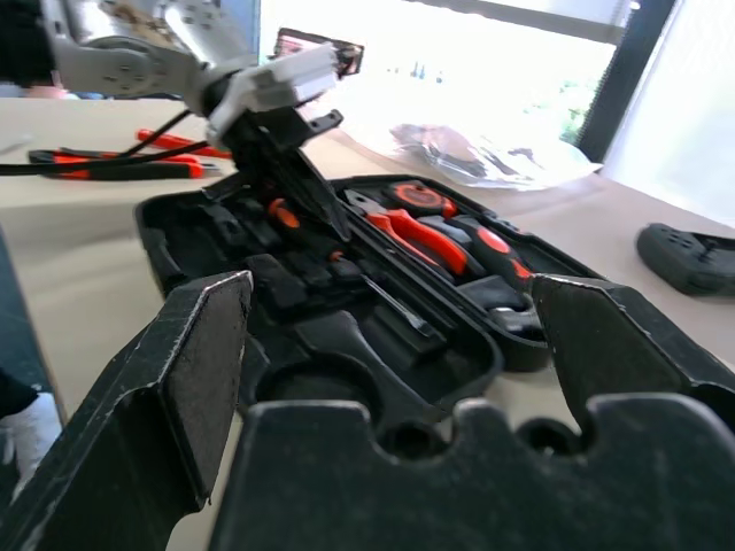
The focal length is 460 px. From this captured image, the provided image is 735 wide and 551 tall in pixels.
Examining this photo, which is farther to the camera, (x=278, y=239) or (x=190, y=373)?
(x=278, y=239)

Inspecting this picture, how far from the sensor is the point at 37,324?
231mm

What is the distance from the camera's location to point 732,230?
21.79 inches

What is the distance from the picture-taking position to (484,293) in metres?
0.300

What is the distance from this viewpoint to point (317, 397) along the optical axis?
0.711 ft

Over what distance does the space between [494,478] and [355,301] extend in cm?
24.4

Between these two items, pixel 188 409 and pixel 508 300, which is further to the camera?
pixel 508 300

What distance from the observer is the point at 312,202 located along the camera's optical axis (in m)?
0.317

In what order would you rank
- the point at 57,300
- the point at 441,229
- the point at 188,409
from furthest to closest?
the point at 441,229, the point at 57,300, the point at 188,409

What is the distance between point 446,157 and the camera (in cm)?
53.8

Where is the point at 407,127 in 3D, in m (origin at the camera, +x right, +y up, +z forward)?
(0.059, 0.188, 0.585)

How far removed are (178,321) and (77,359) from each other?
185mm

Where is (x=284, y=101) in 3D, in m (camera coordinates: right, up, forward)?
(-0.043, 0.098, 0.256)

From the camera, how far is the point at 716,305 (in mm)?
377

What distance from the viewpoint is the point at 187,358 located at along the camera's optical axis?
0.213 feet

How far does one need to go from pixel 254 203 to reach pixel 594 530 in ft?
1.036

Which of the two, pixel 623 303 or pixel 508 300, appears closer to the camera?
pixel 623 303

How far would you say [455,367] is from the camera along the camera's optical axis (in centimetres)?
25.2

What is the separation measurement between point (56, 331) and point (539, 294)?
235mm

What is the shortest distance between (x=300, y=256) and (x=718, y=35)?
2.567 feet

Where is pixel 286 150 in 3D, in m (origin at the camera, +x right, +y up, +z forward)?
(-0.048, 0.080, 0.295)

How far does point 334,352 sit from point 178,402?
172mm

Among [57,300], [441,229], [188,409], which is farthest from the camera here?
[441,229]
